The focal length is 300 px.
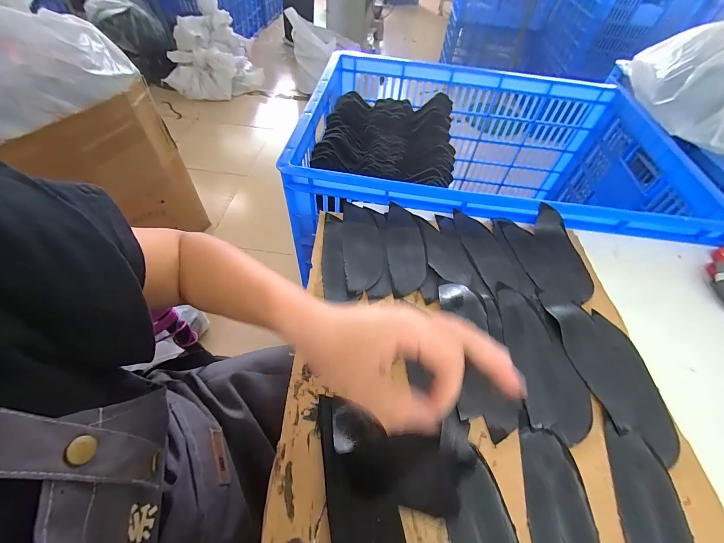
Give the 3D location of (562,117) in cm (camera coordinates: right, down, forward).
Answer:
(49.0, -37.7, 74.5)

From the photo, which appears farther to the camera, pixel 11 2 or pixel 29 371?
pixel 11 2

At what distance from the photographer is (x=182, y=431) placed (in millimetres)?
339

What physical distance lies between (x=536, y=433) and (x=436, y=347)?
6.51 inches

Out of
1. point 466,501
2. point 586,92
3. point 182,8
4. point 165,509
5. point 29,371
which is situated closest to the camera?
point 29,371

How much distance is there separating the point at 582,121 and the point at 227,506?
3.311 feet

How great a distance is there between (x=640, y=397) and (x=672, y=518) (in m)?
0.092

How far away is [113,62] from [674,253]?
132.1cm

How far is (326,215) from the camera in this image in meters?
0.412

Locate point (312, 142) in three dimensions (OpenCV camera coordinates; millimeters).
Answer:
(-87, -229, 539)

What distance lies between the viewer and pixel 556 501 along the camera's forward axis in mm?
237

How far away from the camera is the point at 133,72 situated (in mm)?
879

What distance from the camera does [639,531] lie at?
0.752 feet

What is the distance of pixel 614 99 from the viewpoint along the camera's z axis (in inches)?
27.16

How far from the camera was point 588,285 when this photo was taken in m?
0.367

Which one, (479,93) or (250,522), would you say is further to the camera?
(479,93)

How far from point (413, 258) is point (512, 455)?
0.217 meters

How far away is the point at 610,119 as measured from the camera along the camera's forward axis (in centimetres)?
70.0

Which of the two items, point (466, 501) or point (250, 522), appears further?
point (250, 522)

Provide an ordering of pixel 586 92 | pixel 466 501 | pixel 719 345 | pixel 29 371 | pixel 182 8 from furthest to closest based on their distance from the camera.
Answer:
pixel 182 8, pixel 586 92, pixel 719 345, pixel 466 501, pixel 29 371

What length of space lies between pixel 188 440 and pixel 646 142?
3.061 ft

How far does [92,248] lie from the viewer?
19.7 centimetres

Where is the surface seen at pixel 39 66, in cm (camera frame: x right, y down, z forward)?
(-73.2, -46.6, 69.2)
